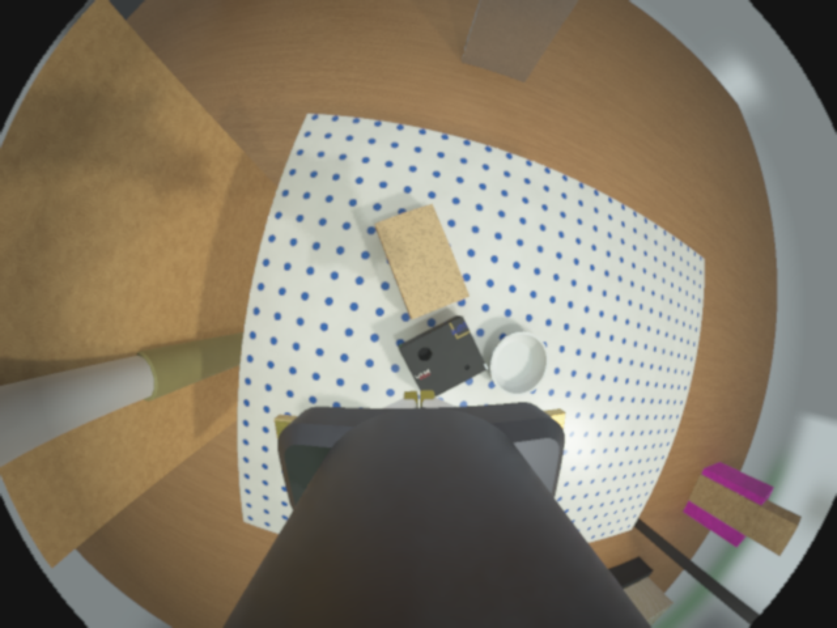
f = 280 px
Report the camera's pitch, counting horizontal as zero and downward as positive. 85 deg
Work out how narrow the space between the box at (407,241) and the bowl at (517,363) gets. 7.4cm
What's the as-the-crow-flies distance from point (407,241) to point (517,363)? 22.8cm
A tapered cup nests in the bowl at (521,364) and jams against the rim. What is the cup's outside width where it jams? 8.3cm
